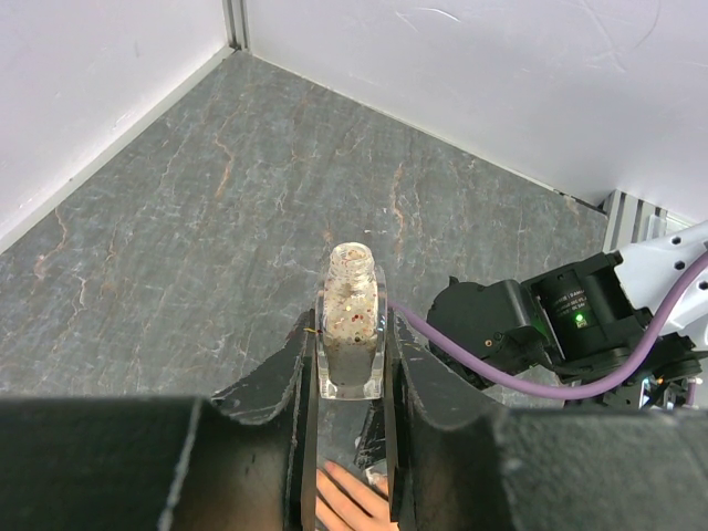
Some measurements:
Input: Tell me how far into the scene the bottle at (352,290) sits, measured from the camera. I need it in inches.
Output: Depth: 4.8 inches.
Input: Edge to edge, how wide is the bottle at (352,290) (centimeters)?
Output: Looks like 2.0 centimeters.
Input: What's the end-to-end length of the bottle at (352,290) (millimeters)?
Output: Roughly 50 millimeters.
